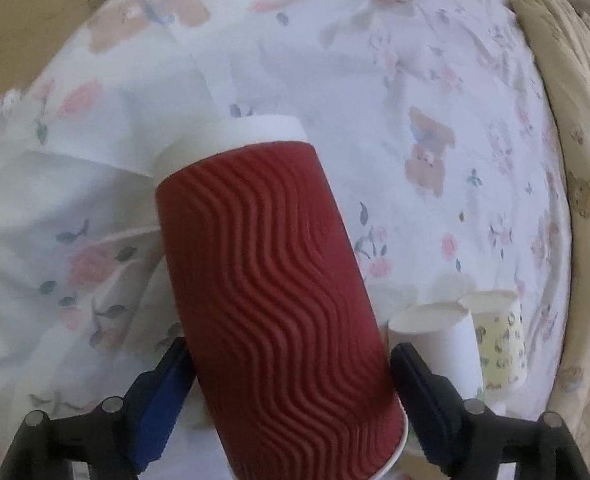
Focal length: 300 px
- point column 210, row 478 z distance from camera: 13 centimeters.
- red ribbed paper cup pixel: column 277, row 304
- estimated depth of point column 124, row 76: 10 centimeters.
